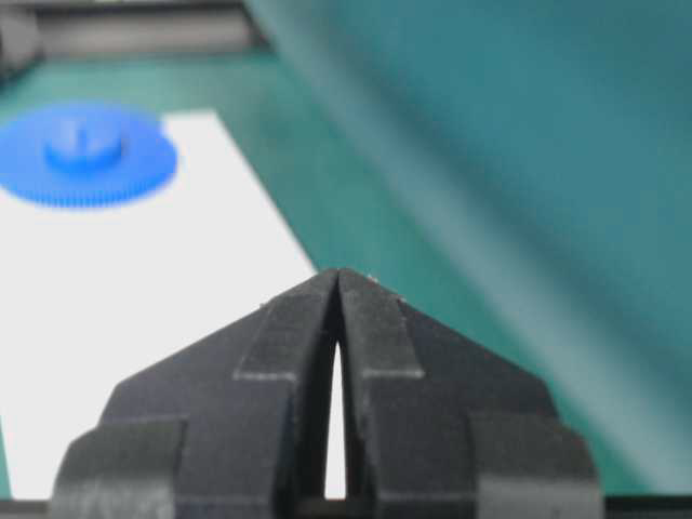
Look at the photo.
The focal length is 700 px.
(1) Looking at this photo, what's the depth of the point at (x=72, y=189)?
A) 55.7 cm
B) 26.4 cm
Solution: A)
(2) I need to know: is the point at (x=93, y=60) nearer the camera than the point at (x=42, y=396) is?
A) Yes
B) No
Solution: B)
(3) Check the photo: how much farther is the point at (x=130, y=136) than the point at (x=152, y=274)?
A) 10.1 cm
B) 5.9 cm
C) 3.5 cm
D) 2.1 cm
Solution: A)
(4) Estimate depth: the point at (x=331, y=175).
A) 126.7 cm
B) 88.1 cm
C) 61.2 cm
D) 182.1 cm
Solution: C)
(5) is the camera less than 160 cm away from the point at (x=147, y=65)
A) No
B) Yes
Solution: B)
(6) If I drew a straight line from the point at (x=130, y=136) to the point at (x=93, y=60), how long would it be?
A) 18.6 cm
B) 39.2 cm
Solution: A)
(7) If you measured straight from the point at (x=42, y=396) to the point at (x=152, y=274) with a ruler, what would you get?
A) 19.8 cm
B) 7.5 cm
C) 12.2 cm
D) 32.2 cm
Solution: C)
